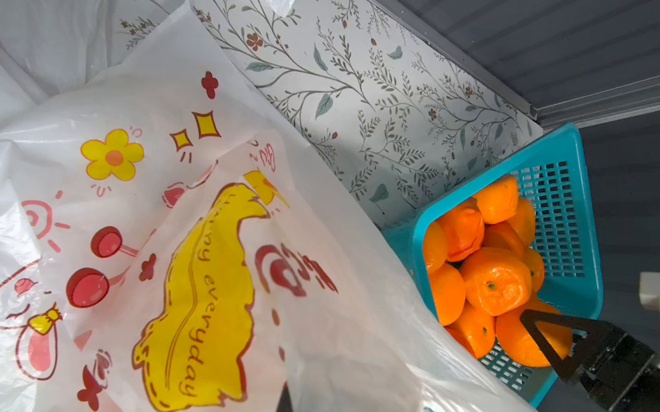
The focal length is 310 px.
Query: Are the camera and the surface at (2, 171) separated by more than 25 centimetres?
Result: no
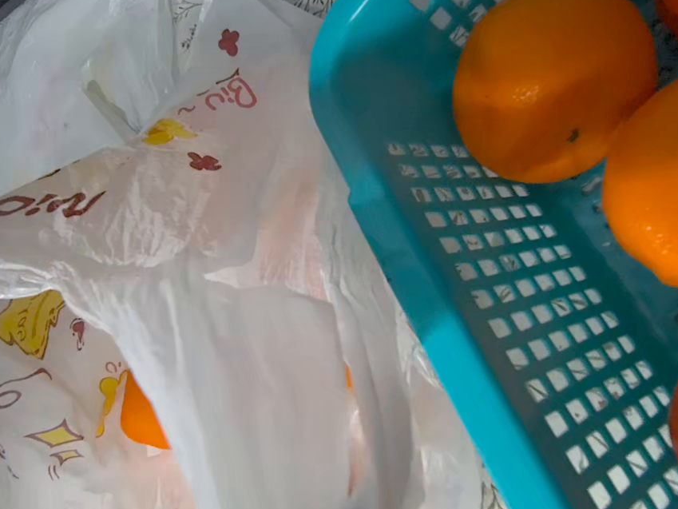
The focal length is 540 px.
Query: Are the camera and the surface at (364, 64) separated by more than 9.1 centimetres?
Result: yes
